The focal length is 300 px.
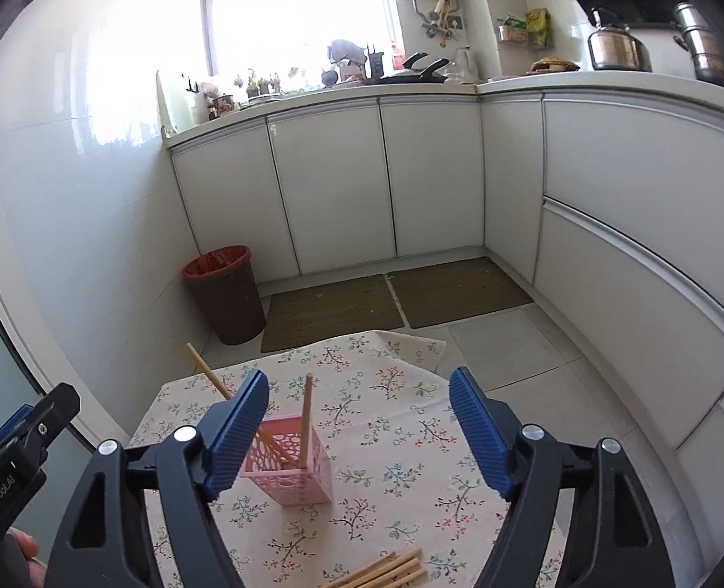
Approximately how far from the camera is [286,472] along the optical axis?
0.24 m

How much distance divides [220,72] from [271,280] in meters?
1.28

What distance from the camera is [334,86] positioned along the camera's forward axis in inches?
49.67

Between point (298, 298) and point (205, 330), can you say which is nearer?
point (205, 330)

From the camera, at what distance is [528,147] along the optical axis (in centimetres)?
73.7

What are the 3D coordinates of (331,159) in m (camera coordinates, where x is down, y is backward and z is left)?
(-0.484, -0.985, 0.108)

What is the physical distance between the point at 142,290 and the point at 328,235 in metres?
0.71

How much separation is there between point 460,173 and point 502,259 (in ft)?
1.27

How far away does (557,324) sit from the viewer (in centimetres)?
84.3

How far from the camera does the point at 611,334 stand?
551 millimetres

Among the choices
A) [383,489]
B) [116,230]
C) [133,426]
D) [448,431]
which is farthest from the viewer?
[116,230]

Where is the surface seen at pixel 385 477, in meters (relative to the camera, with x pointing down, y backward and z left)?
(0.225, -0.313, -0.029)

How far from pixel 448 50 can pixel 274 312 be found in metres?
1.65

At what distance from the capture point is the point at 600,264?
1.857ft

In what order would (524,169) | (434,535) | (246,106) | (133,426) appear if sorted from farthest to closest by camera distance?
1. (246,106)
2. (524,169)
3. (133,426)
4. (434,535)

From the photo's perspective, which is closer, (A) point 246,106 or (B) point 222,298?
(B) point 222,298

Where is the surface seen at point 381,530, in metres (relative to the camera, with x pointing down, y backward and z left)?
(0.263, -0.253, -0.022)

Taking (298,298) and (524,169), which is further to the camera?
(298,298)

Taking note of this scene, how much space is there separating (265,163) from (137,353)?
0.76 m

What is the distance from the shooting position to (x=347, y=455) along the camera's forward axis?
349 millimetres

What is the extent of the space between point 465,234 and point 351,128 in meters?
0.64

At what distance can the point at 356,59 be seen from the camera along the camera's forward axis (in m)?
1.08

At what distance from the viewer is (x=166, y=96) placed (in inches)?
29.77
